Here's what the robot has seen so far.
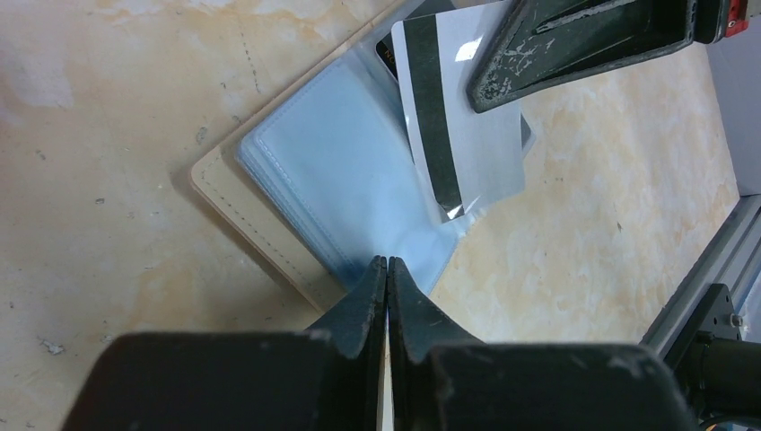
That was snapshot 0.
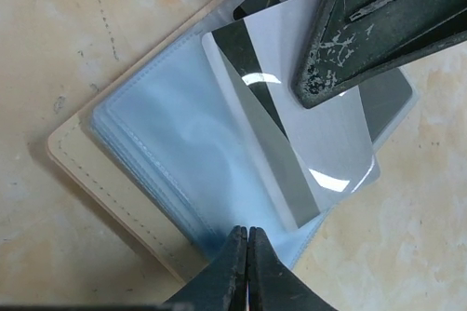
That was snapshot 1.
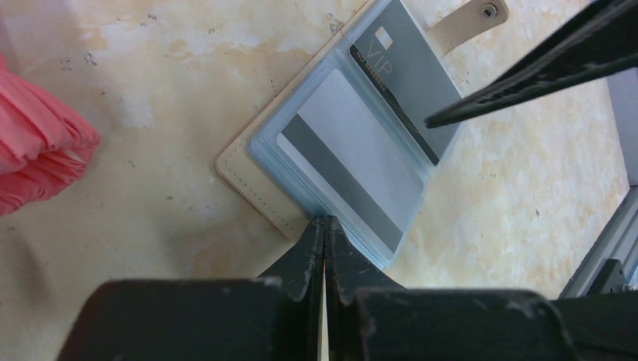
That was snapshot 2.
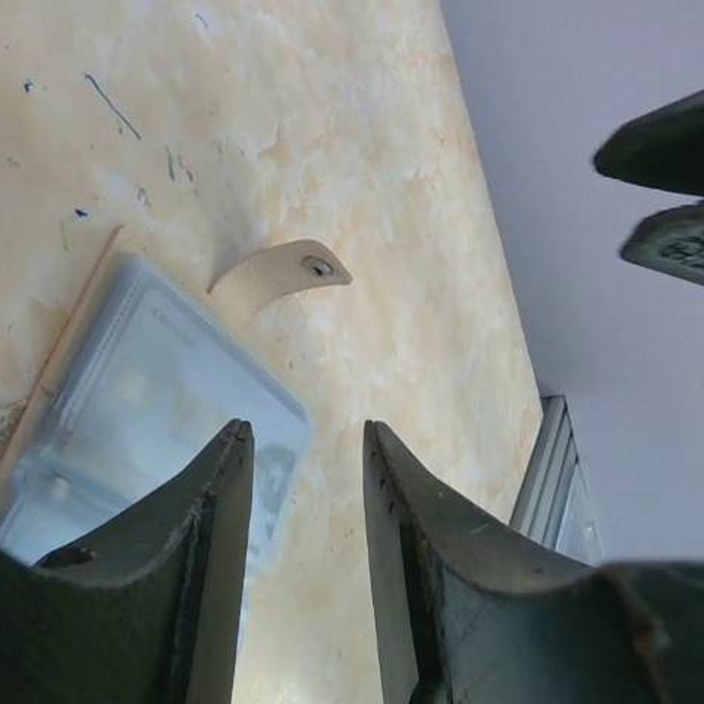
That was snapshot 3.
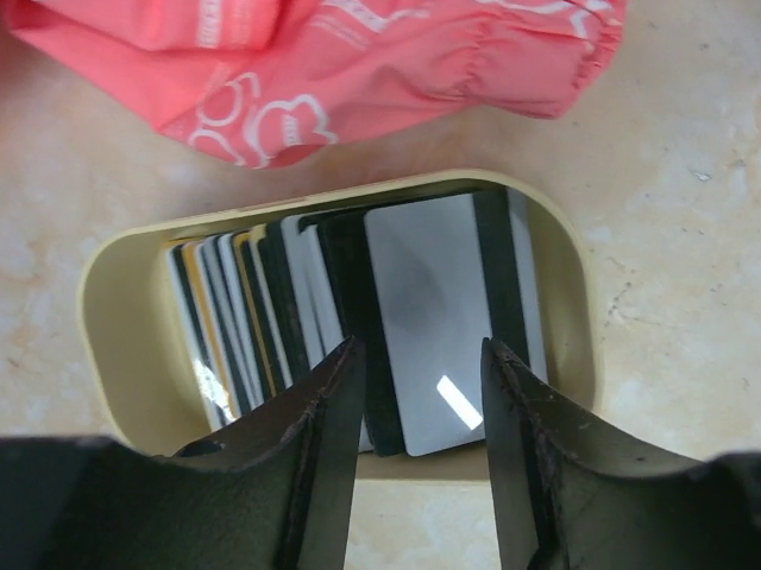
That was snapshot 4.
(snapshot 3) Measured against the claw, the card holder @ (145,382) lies left.
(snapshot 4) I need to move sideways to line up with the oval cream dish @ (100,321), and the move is 0.13 m to the left.
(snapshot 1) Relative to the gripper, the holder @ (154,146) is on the left.
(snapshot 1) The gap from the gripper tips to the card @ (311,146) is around 0.05 m.
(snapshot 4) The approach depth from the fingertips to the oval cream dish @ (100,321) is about 0.04 m.
